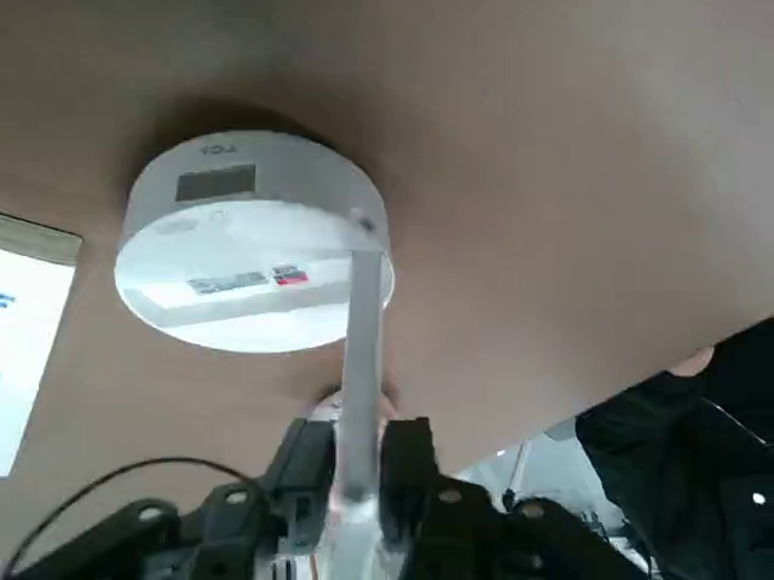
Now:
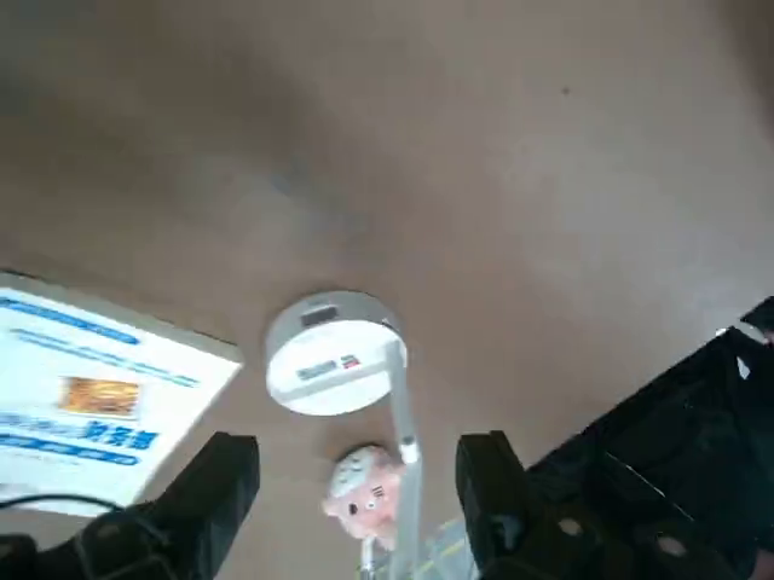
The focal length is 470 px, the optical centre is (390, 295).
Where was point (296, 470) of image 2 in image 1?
[259, 413]
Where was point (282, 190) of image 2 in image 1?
out of view
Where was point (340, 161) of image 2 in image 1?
out of view
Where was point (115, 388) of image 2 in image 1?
out of view
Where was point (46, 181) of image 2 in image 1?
out of view
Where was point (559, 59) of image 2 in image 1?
out of view
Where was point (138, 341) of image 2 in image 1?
out of view
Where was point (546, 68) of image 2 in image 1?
out of view
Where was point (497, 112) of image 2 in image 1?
out of view
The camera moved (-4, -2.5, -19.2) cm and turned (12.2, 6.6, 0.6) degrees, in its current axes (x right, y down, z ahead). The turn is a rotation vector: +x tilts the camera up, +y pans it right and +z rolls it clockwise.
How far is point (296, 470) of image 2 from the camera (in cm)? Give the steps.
Same point in image 1: (259, 413)
Lens distortion: small
Corrected for the turn = (259, 413) rotated by (-12.2, -6.6, -0.6) degrees = (186, 537)
Parallax in x = 186 - 296 = -110 px
Pixels from centre = 186 - 390 = -204 px
Depth = (focal length · move right - pixels from centre · move ahead) / parallax = (470 · (-4) - (-204) · (-19.2)) / (-110) = (-1880 - 3916.8) / (-110) = -5796.8 / (-110) = 52.7 cm
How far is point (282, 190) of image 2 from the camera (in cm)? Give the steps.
Same point in image 1: out of view, so can't triangulate
Depth ≈ 31.2 cm
